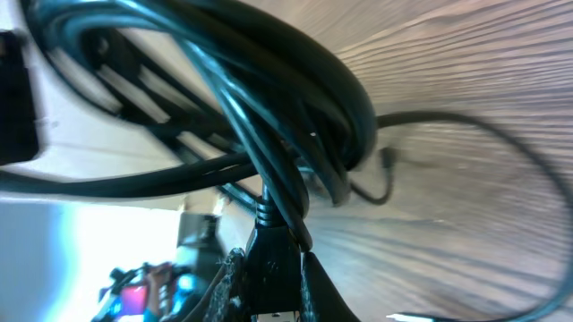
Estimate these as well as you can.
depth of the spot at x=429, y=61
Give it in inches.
9.1 inches
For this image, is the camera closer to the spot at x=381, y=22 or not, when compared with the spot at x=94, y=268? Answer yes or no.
yes
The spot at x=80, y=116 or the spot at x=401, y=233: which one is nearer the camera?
the spot at x=401, y=233
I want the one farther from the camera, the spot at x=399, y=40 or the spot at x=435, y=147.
the spot at x=399, y=40
